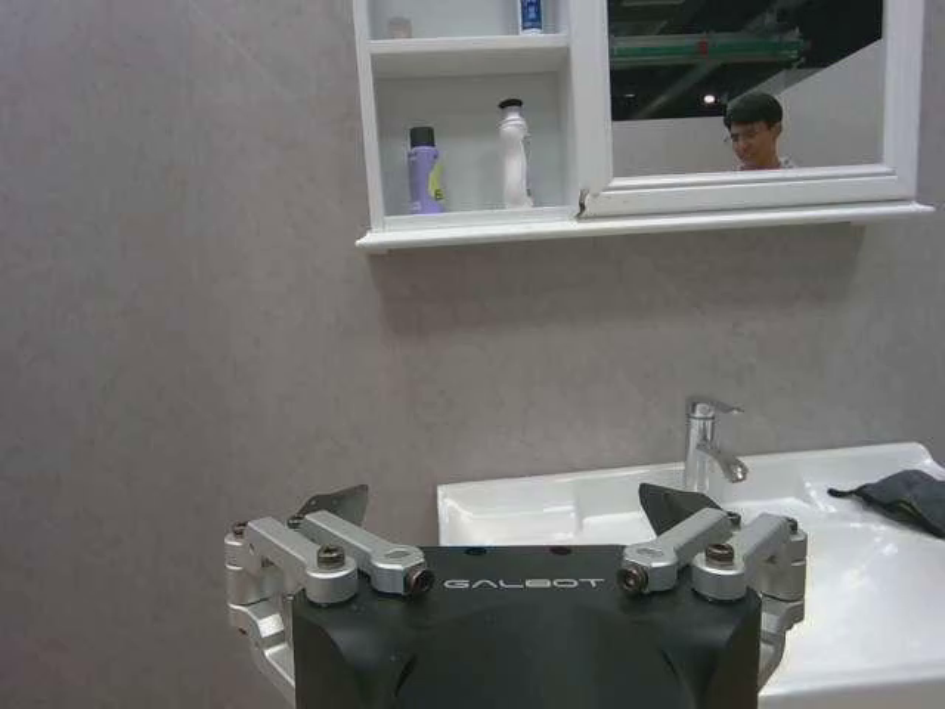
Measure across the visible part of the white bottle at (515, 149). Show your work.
Real size ≈ 14.4 cm
Endpoints: (512, 99), (519, 206)
Size in the image = √((519 - 512)² + (206 - 99)²) = 107 px
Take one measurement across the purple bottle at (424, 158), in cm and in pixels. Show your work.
Real size ≈ 11.5 cm
Endpoints: (422, 127), (428, 212)
Size in the image = √((428 - 422)² + (212 - 127)²) = 85 px
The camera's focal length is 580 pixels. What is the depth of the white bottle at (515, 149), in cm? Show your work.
Depth = focal length · real size / size in the image = 580 · 14.4 / 107 = 78.1 cm
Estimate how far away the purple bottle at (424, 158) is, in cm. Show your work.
Depth = focal length · real size / size in the image = 580 · 11.5 / 85 = 78.5 cm
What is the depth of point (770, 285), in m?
0.900
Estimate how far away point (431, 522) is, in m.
0.917
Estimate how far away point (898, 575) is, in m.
0.748
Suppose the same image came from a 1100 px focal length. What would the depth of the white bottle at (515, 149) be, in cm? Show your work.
Depth = focal length · real size / size in the image = 1100 · 14.4 / 107 = 148.0 cm
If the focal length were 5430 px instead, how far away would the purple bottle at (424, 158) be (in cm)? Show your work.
Depth = focal length · real size / size in the image = 5430 · 11.5 / 85 = 734.6 cm
